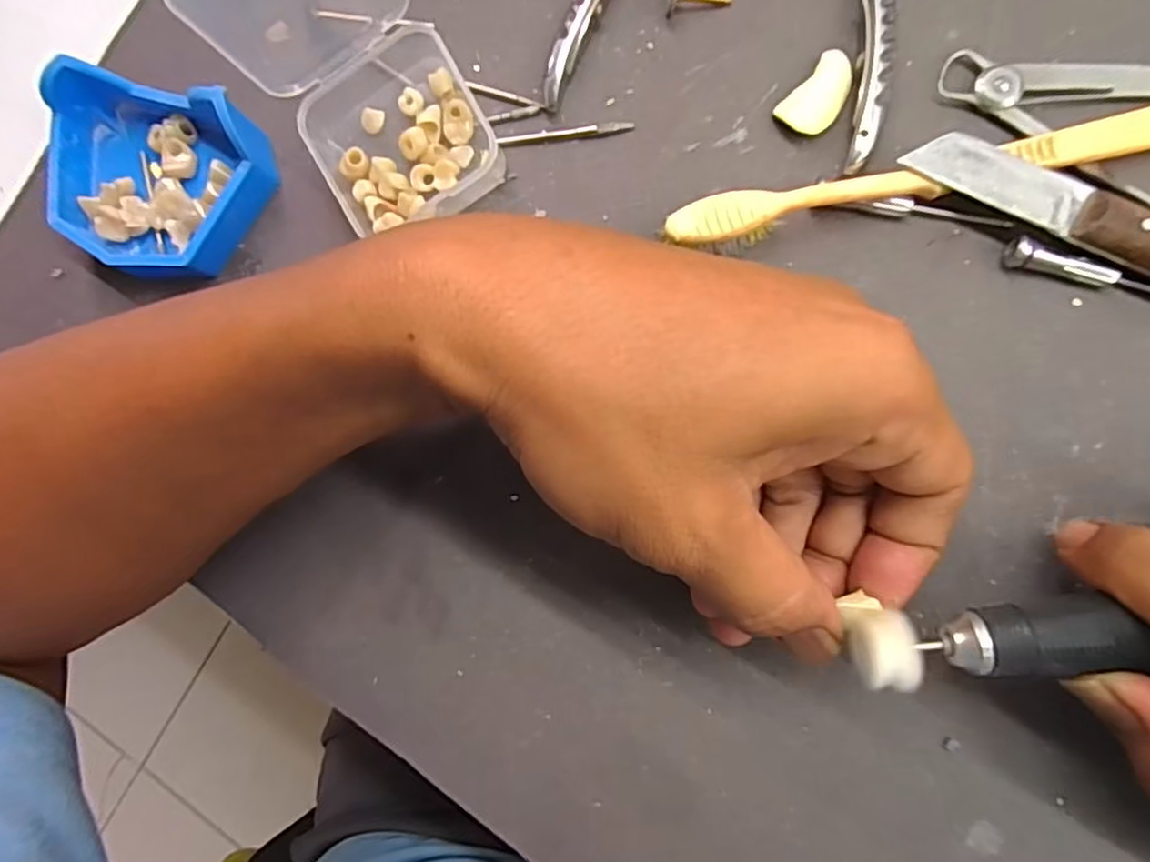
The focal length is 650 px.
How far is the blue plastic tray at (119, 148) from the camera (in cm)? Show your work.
Endpoints: (47, 169), (278, 169)
Real size ~ 8.3 cm
Size in pixels = 278 - 47 = 231 px
Depth = focal length * real size / size in pixels = 650 * 8.3 / 231 = 23.4 cm
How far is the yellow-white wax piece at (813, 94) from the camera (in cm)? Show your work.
Endpoints: (847, 56), (785, 126)
Real size ~ 3.0 cm
Size in pixels = sqrt((847 - 785)**2 + (126 - 56)**2) = 94 px
Depth = focal length * real size / size in pixels = 650 * 3.0 / 94 = 20.7 cm
